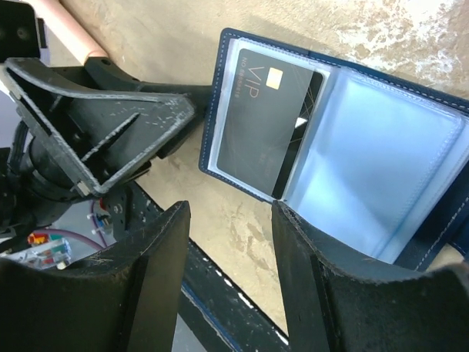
Prompt: How far would my fingertips travel in a straight line to get to the pink rod seen at (79,46)?
Response: 31.6 cm

Prompt: Lateral shift needed to align the end effector with the grey credit card marked VIP seen at (270,86)?
Response: Right: 2.4 cm

Prompt: How far is the grey credit card marked VIP seen at (270,86) in front of your fingers, counting only the direction they point?
Response: 6.9 cm

